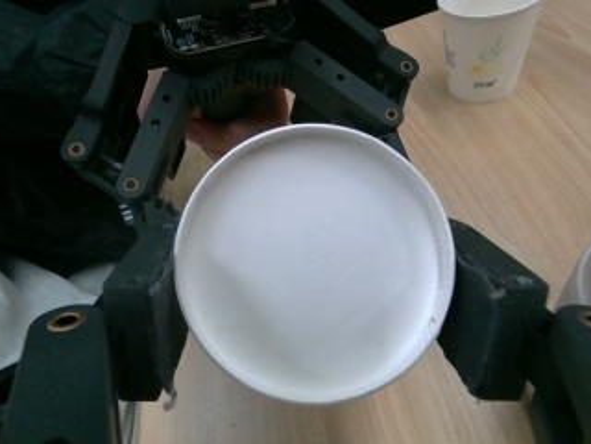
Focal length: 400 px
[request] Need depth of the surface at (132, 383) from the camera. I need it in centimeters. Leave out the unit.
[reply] 7.0
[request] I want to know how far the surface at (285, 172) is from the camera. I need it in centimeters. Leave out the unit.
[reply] 8.2
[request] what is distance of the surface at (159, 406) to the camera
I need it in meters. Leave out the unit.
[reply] 0.250
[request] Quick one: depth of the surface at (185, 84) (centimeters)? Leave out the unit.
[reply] 14.4
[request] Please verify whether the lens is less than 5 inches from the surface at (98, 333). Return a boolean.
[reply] true
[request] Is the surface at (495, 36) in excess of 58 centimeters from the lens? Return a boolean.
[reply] false
